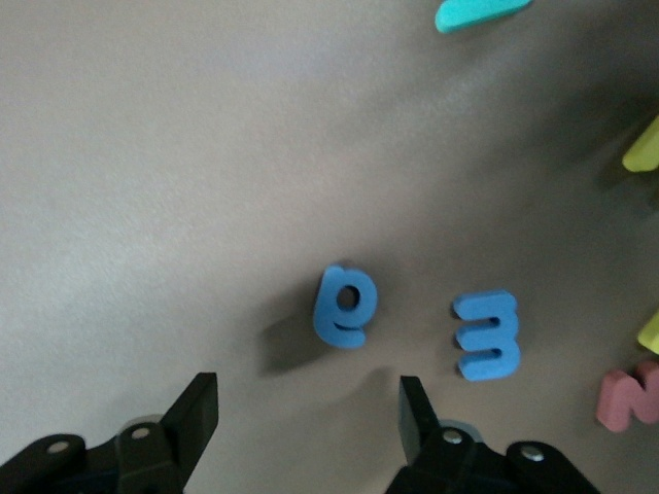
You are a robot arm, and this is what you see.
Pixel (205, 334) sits 17 cm from the camera.
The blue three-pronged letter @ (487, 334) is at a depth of 17 cm.
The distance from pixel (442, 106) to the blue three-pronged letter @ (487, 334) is 9 cm.
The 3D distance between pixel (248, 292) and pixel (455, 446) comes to 10 cm.
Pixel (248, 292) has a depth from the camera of 17 cm.
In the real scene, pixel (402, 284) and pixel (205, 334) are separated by 9 cm, point to point.
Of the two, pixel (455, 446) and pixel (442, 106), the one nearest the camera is pixel (455, 446).
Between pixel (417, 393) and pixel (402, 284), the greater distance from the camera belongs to pixel (402, 284).
